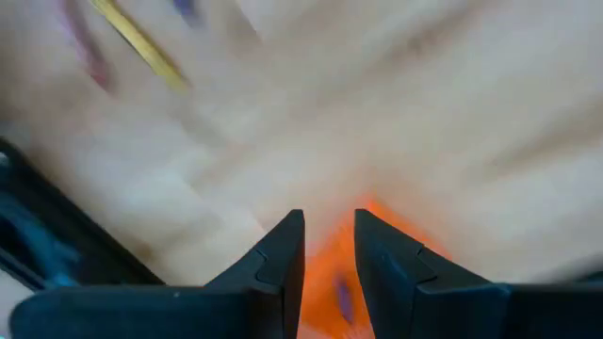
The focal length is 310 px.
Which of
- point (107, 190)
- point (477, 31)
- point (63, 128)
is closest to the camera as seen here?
point (477, 31)

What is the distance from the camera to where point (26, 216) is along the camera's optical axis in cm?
19.9

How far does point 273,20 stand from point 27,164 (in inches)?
7.37

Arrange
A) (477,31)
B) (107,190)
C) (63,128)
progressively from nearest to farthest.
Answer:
(477,31), (63,128), (107,190)

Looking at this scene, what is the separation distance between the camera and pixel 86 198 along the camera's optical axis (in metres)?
0.222

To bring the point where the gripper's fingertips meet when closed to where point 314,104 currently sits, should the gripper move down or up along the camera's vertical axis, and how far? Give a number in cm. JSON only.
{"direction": "up", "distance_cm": 6.0}

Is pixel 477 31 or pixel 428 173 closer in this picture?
pixel 477 31

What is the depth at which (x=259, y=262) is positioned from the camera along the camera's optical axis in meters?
0.067

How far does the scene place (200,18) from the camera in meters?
0.166

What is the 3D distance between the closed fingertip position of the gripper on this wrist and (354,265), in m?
0.148

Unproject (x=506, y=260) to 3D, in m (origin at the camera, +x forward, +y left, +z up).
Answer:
(0.238, -0.159, -0.070)

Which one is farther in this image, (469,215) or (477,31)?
(469,215)

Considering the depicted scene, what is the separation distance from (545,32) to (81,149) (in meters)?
0.291

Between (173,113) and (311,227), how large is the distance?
4.83 inches

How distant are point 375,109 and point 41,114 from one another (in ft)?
0.694

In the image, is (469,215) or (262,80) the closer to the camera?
(262,80)

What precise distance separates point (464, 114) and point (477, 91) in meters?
0.015

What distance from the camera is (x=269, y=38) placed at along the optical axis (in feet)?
0.557

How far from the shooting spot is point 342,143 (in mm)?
197

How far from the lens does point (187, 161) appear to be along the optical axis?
0.675ft

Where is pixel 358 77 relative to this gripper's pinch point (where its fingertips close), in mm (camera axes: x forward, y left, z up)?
(69, -22, 74)

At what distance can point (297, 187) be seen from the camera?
0.213m

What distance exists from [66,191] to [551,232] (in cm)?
35.8

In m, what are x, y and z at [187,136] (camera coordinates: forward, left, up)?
(0.198, 0.075, 0.023)

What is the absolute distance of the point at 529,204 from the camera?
21.4cm

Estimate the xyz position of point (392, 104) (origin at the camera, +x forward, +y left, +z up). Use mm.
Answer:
(185, -54, 41)

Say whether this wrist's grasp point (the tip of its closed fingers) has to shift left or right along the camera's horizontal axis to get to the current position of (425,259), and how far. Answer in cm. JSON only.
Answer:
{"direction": "right", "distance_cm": 1.7}
